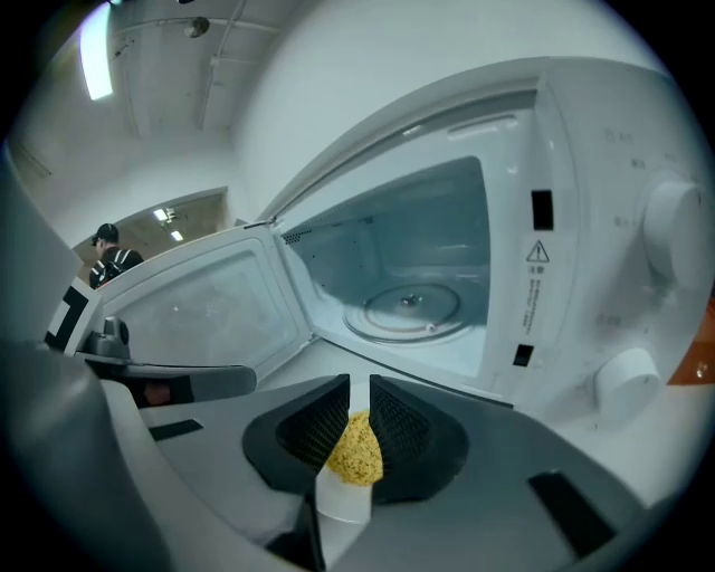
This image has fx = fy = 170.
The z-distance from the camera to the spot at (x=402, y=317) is 0.263 metres.
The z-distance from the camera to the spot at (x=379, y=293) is 0.379 metres.
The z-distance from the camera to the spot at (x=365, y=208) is 0.338 metres.
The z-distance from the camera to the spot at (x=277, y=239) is 0.266 metres.
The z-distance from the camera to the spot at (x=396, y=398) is 0.076 metres.
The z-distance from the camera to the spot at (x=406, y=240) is 0.410 metres.
